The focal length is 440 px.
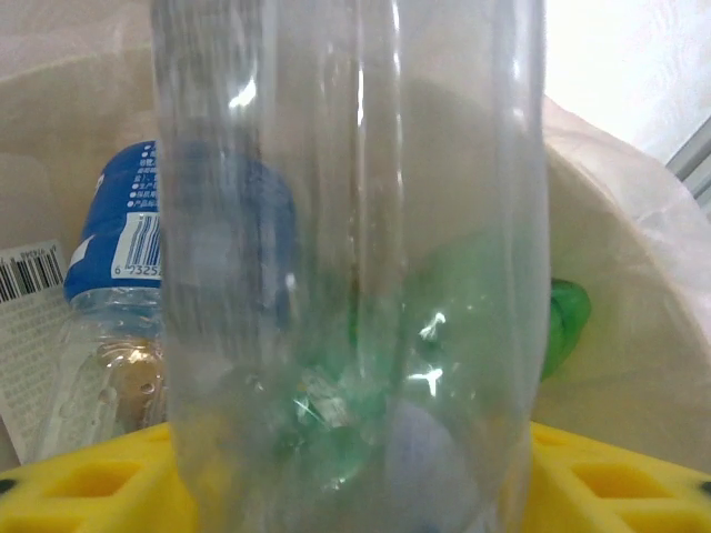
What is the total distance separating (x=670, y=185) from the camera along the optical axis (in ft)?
0.482

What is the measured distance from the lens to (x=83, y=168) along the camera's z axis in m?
0.172

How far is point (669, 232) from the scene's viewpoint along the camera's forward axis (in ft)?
0.445

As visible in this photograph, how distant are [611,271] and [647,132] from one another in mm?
264

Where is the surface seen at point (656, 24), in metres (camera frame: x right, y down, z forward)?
(0.181, -0.147, 0.260)

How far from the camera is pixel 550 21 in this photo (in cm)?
24.7

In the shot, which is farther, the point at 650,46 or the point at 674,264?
the point at 650,46

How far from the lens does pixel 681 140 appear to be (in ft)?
1.138

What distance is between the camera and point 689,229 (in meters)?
0.137

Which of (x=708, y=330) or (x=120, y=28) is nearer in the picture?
(x=708, y=330)

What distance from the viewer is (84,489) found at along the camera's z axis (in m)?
0.070

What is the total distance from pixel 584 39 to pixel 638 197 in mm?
171

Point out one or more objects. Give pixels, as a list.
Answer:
- clear bottle [356, 222]

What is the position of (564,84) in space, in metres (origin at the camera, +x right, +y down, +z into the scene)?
(0.139, -0.123, 0.287)

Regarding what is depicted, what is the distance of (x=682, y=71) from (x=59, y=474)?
0.385 metres

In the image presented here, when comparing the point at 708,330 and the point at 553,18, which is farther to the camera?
the point at 553,18

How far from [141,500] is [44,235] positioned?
15.6cm

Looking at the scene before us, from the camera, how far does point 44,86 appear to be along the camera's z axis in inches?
6.03
